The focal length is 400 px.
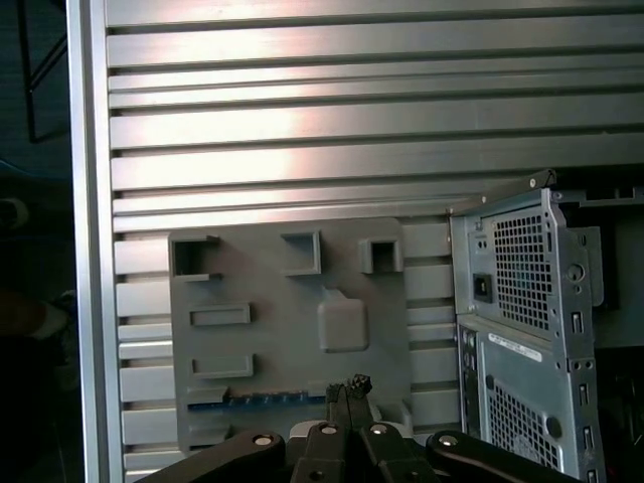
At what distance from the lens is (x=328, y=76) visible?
0.38 m

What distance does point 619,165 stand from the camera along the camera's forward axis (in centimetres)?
38.5

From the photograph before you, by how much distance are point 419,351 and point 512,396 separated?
0.371 ft

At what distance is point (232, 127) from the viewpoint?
37.9 cm

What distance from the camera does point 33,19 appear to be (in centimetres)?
118.3

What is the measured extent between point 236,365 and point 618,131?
1.406 ft

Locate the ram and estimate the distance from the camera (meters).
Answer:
(265, 399), 0.359 meters

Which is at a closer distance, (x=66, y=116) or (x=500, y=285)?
(x=500, y=285)

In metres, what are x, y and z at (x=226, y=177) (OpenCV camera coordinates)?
(-0.089, -0.065, 0.378)

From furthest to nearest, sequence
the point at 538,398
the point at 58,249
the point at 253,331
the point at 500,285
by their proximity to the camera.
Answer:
the point at 58,249, the point at 253,331, the point at 500,285, the point at 538,398

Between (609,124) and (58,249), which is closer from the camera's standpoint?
(609,124)

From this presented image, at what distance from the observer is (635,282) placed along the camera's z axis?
222mm

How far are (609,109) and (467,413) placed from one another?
323 mm

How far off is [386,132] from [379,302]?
162 mm

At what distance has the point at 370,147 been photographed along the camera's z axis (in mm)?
381

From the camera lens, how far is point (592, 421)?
8.21 inches

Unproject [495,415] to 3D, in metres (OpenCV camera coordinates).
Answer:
(0.132, 0.127, 0.297)

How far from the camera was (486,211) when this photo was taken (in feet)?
1.05
